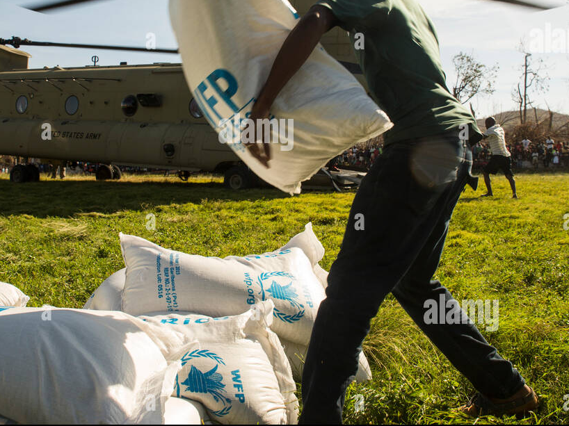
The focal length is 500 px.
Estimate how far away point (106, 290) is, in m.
2.787
